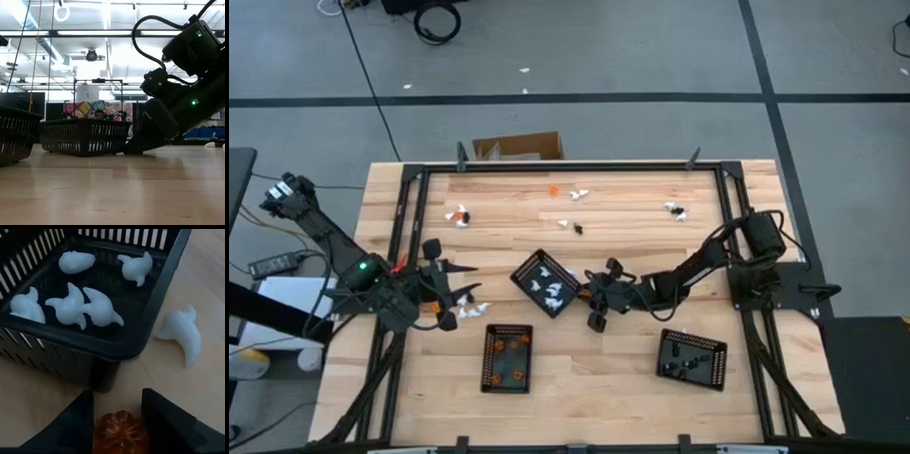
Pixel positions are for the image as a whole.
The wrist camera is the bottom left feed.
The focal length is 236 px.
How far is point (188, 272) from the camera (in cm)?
16.7
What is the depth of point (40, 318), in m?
0.130
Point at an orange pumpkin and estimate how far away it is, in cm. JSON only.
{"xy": [120, 440], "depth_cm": 9.3}
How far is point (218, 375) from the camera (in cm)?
11.6
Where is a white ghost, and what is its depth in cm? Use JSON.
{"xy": [184, 333], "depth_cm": 12.8}
